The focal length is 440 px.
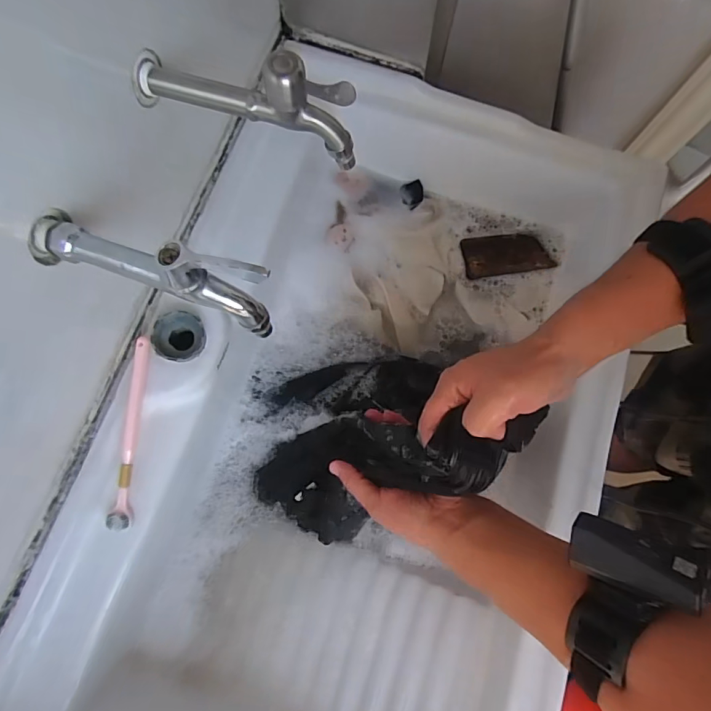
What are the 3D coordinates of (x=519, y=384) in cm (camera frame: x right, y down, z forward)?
(10.9, 1.9, 29.5)

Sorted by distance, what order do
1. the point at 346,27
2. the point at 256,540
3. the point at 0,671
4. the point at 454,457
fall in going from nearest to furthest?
the point at 454,457 → the point at 0,671 → the point at 256,540 → the point at 346,27

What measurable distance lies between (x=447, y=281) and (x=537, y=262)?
0.13 m

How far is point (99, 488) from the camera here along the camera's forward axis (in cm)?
43.4

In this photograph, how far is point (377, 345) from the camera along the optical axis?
1.972 ft

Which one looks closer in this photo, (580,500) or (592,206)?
(580,500)

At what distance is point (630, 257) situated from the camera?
333mm

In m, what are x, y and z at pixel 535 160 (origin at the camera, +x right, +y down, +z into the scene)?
(0.231, -0.250, 0.571)

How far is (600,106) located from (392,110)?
43.6 cm

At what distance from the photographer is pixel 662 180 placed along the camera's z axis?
54.2cm

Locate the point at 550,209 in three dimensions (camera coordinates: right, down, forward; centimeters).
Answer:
(27.3, -20.4, 62.2)

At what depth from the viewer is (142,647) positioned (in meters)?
0.47

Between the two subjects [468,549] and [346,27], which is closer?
[468,549]

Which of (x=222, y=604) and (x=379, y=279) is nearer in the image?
(x=222, y=604)

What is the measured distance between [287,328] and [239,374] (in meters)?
0.09

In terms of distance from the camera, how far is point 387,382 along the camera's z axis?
22.51 inches

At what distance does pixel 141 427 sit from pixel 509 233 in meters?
0.54

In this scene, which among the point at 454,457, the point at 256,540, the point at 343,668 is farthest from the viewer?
the point at 256,540

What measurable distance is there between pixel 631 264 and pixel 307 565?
1.502 ft

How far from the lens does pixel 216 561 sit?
527mm

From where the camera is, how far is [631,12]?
2.053 ft

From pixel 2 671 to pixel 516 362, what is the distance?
1.680 ft

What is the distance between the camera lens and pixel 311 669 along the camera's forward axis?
1.584ft
